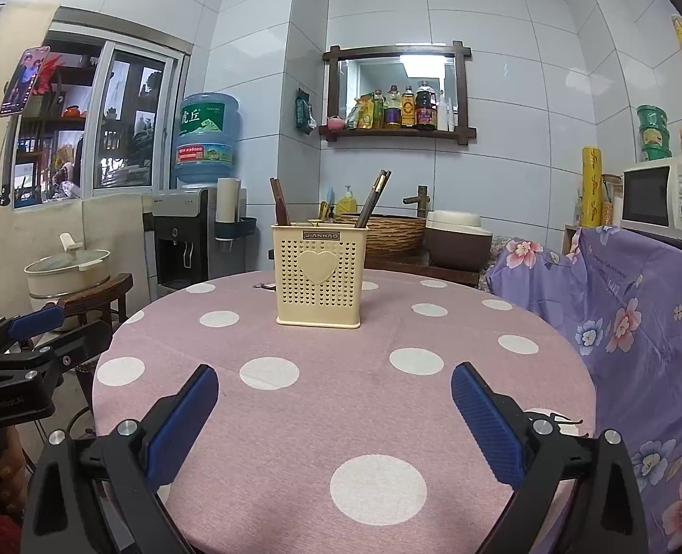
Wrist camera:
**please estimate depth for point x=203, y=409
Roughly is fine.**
approximately 9 cm

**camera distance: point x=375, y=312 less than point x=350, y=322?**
no

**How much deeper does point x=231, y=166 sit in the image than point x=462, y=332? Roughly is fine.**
approximately 66 cm

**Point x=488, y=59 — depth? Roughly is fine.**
approximately 101 cm

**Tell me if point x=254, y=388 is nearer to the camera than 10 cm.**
no

